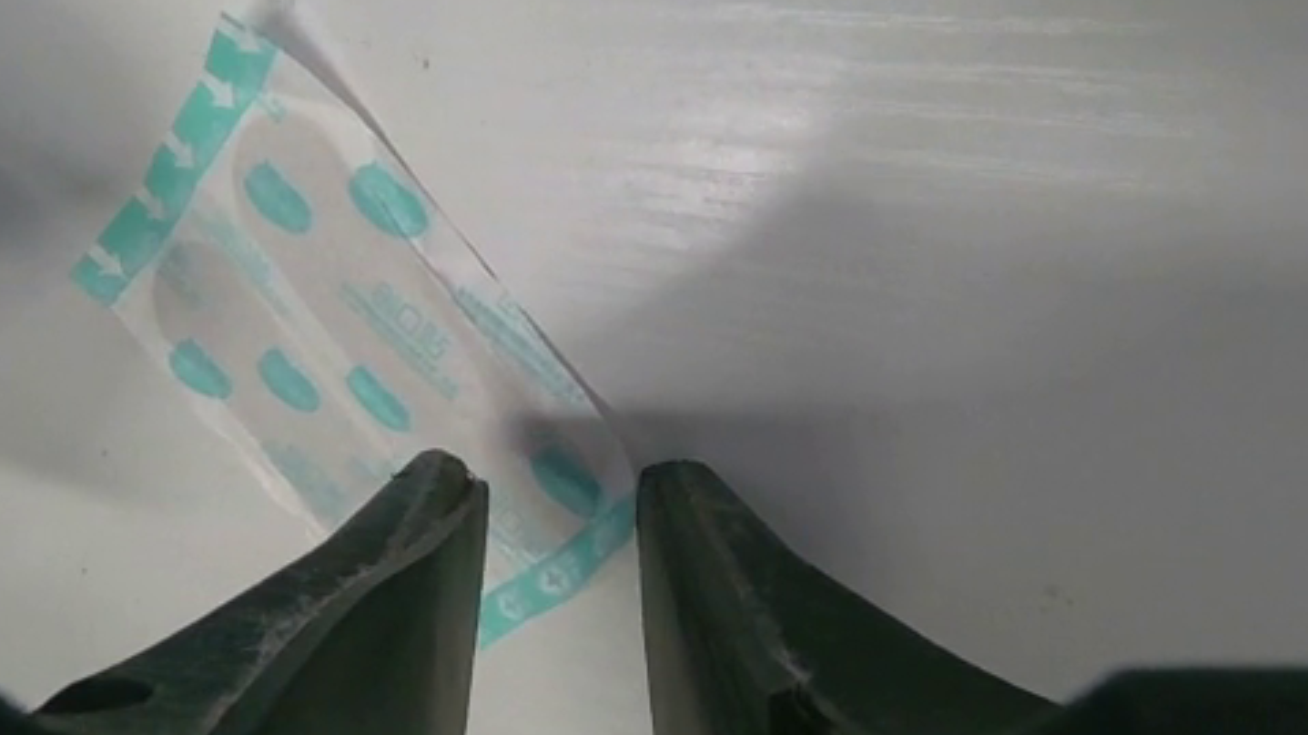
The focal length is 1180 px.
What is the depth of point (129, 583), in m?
0.224
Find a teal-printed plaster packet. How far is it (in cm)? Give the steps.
Position in the image: (279, 266)
Edge pixels: (164, 140), (578, 591)
Size in pixels = sqrt((578 - 164)^2 + (591 - 140)^2) = 612 px
Real size: about 8.9 cm
Depth = focal length * real size / size in pixels = 1180 * 8.9 / 612 = 17.2 cm
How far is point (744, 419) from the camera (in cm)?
14.2
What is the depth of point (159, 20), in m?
0.165
